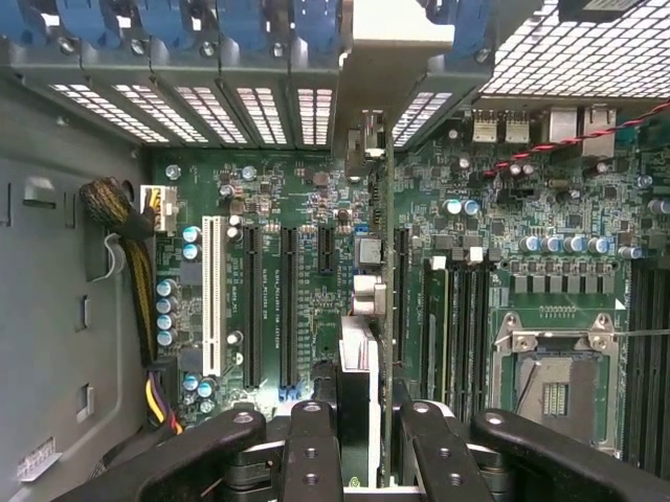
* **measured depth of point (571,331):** 24 centimetres
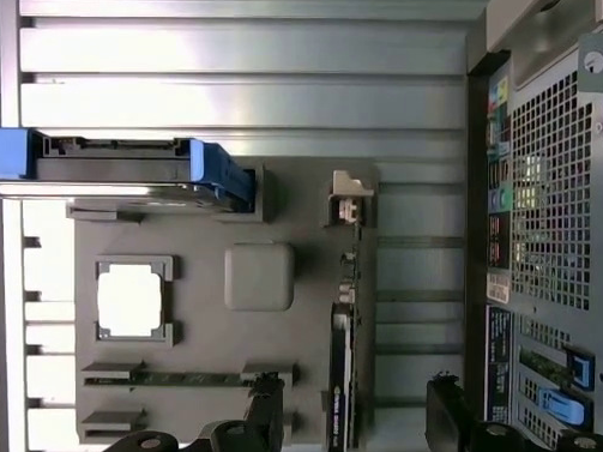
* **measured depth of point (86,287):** 35 centimetres
